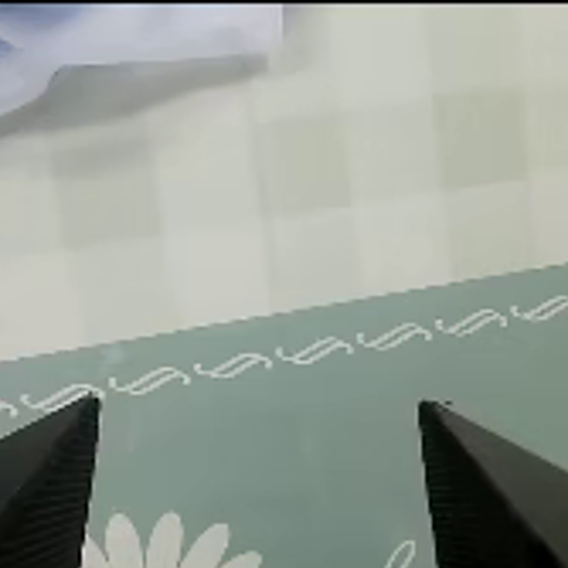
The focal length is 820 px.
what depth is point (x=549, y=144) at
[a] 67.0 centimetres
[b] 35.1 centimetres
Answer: b
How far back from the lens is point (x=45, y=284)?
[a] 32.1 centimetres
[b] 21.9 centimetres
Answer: a
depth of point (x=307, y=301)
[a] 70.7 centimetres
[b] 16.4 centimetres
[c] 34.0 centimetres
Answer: c
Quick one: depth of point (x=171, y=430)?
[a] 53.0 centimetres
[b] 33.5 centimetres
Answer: b
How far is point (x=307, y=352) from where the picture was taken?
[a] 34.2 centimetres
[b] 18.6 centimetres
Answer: a
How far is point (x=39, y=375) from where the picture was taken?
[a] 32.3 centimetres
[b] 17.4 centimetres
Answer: a
